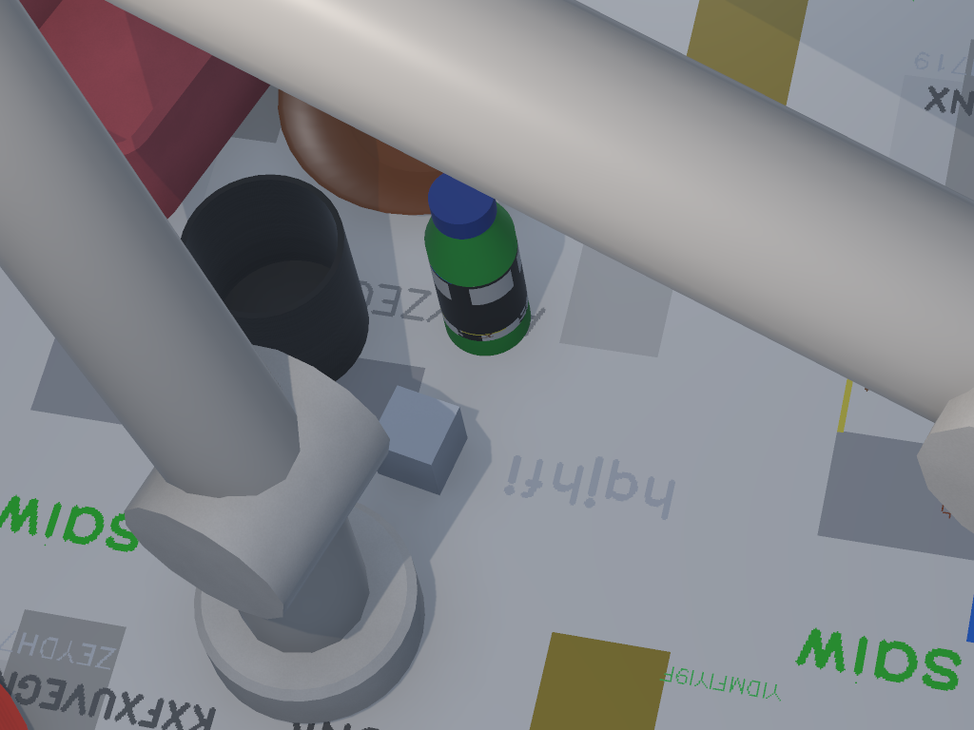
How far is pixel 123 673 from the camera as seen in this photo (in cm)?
127.0

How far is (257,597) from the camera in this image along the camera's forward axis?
112.5 centimetres

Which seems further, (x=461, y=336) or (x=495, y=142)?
(x=461, y=336)

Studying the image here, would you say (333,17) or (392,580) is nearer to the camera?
(333,17)

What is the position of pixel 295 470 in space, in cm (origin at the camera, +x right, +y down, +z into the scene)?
(-7.7, 4.3, 110.7)

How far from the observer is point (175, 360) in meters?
1.03

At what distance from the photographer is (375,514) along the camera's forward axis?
49.52 inches

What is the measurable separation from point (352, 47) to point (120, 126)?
67.9 cm

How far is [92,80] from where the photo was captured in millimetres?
1428

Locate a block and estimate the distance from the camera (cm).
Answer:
(421, 439), 127.4 cm

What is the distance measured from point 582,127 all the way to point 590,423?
1.865 ft

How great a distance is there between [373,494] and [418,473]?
0.095 ft

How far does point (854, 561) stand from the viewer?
1.26m

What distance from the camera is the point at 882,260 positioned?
73.8 cm

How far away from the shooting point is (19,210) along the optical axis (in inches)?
37.49

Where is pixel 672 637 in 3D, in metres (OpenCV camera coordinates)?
(0.084, 0.123, 1.248)

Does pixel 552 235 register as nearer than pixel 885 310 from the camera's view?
No

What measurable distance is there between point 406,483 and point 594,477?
3.48 inches
